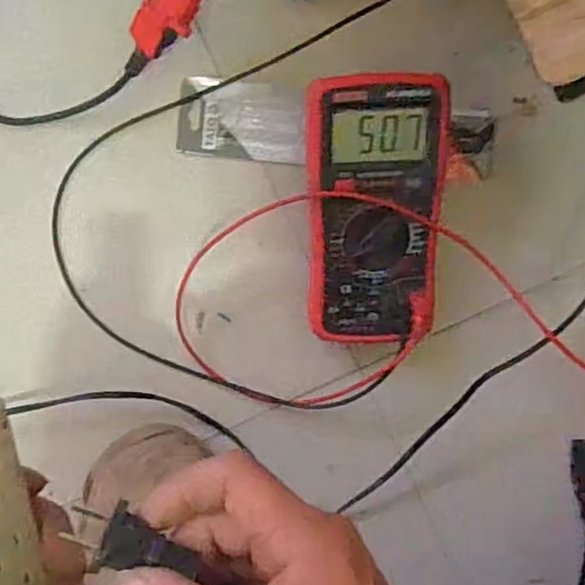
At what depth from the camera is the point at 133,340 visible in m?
0.505

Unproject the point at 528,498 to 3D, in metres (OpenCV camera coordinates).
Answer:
(0.186, 0.164, 0.562)

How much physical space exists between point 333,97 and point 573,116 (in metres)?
0.195

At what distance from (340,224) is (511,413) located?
0.752 ft

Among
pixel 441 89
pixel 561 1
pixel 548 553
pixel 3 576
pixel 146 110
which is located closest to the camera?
pixel 3 576

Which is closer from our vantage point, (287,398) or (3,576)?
(3,576)

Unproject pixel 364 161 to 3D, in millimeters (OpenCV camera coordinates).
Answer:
(46, -87, 443)

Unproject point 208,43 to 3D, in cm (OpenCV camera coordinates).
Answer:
(-6.3, -18.7, 48.8)

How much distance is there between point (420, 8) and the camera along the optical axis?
48.3 cm

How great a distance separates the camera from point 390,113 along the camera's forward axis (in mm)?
436

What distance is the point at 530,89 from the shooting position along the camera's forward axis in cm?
50.2

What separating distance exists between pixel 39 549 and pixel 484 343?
0.392 metres

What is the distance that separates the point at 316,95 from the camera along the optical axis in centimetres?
43.1

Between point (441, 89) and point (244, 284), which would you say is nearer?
point (441, 89)

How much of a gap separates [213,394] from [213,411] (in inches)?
0.50

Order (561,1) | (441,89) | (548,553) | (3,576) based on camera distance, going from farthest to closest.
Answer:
(548,553)
(441,89)
(561,1)
(3,576)

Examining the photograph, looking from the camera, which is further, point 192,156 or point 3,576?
point 192,156

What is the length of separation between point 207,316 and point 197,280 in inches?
1.14

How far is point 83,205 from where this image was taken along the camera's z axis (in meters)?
0.493

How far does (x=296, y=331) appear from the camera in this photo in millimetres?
514

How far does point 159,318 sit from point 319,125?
192mm

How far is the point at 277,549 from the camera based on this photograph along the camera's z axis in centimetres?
24.8

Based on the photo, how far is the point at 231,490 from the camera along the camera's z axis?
0.258 meters
